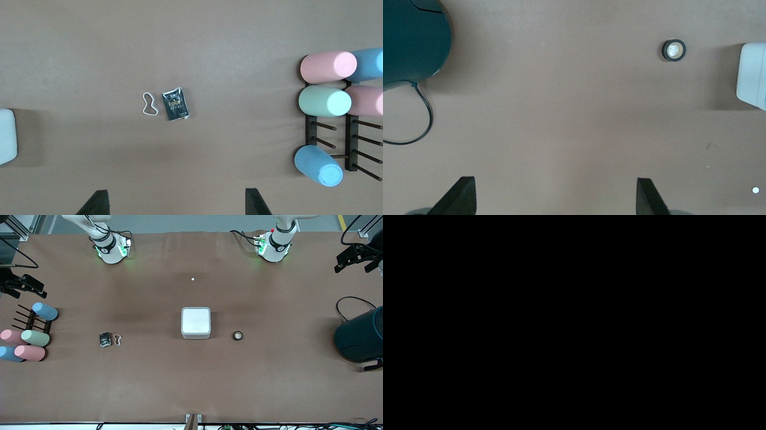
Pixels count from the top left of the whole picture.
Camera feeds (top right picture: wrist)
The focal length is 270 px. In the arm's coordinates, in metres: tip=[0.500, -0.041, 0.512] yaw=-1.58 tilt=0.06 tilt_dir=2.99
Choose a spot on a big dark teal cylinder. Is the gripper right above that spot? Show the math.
Big dark teal cylinder: at (387, 37)
Going straight down, the gripper lands at: (571, 86)
Error right in the image: about -0.287 m
Error up in the image: about 0.115 m
Image right, in the arm's axes = (cos(yaw), sin(yaw)) = (cos(-1.58), sin(-1.58)) = (-0.009, -1.000)
Image up, in the arm's axes = (-sin(yaw), cos(yaw)) = (1.000, -0.009)
Move = error right * image right + error up * image up = -0.287 * (-0.009, -1.000) + 0.115 * (1.000, -0.009) = (0.118, 0.286) m
New position = tip + move = (0.500, -0.041) + (0.118, 0.286) = (0.618, 0.245) m
Length of the move = sqrt(0.118^2 + 0.286^2) = 0.309 m
Lined up (within 0.02 m)? 0.309 >= 0.02, so no
